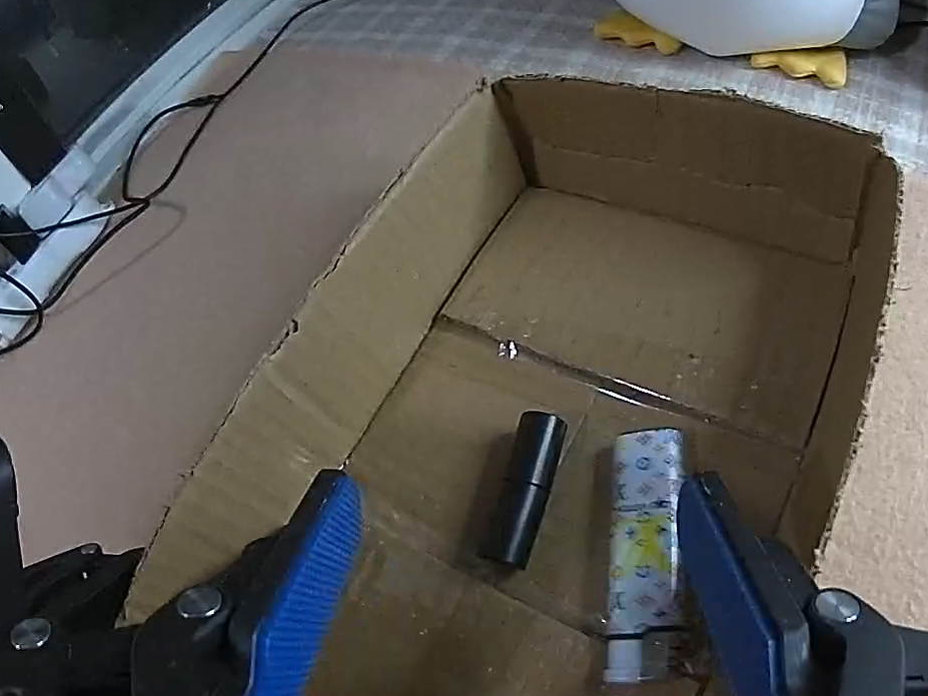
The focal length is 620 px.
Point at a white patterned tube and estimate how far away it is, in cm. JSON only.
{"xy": [645, 558], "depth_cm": 17.4}
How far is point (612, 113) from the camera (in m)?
0.235
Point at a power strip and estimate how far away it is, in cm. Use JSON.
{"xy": [60, 256], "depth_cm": 36.2}
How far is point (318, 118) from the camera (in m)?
0.379
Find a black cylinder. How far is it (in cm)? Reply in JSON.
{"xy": [525, 498], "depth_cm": 19.3}
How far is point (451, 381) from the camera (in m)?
0.242
